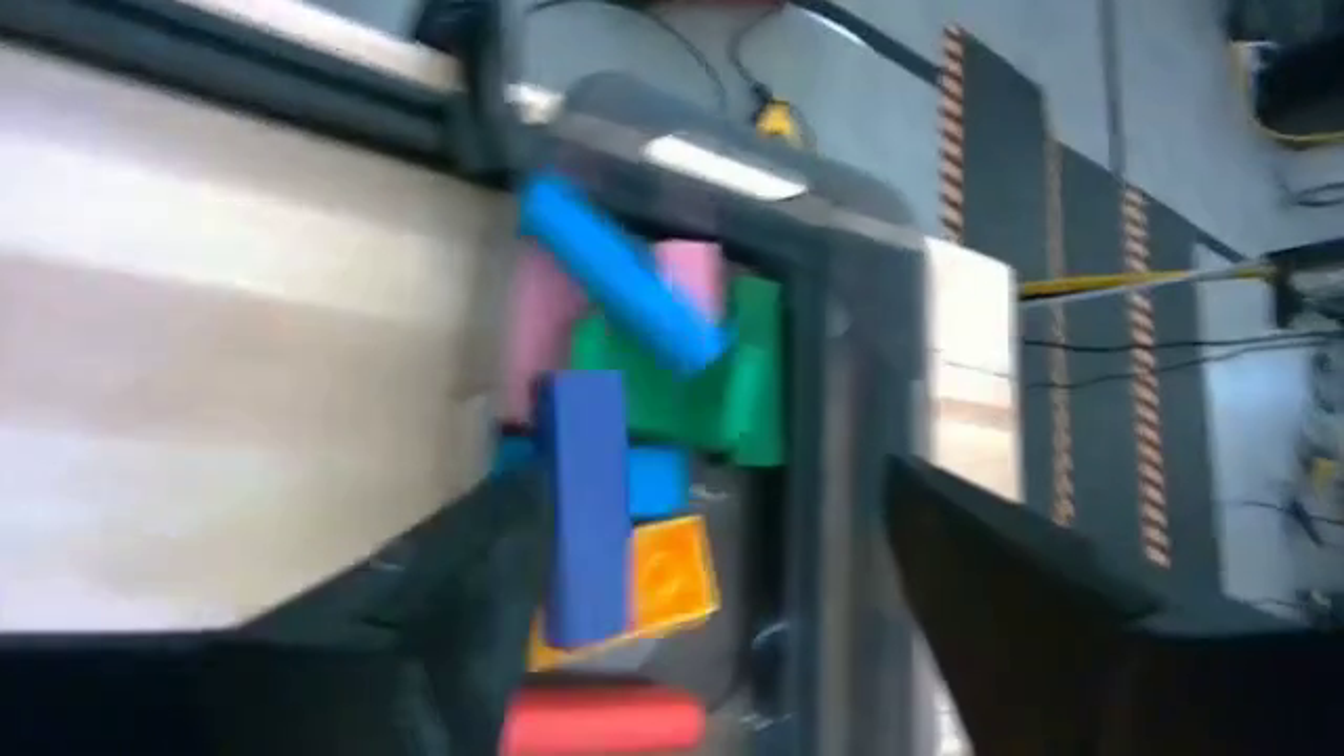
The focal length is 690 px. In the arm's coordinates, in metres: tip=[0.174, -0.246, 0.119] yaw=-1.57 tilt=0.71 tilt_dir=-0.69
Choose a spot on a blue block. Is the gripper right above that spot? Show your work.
Blue block: pixel (580, 408)
Going straight down, the gripper lands at: (507, 488)
Gap right in the image ≈ 0.006 m
Gap up in the image ≈ 0.022 m
Image right, in the arm's axes = (cos(yaw), sin(yaw)) = (cos(-1.57), sin(-1.57)) = (0.001, -1.000)
Image up, in the arm's axes = (-sin(yaw), cos(yaw)) = (1.000, 0.001)
Move = gap right * image right + gap up * image up = 0.006 * (0.001, -1.000) + 0.022 * (1.000, 0.001) = (0.022, -0.006) m
New position = tip + move = (0.174, -0.246) + (0.022, -0.006) = (0.196, -0.252) m
Distance to move = sqrt(0.022^2 + (-0.006)^2) = 0.023 m
Lined up (within 0.02 m)? 0.023 >= 0.02, so no
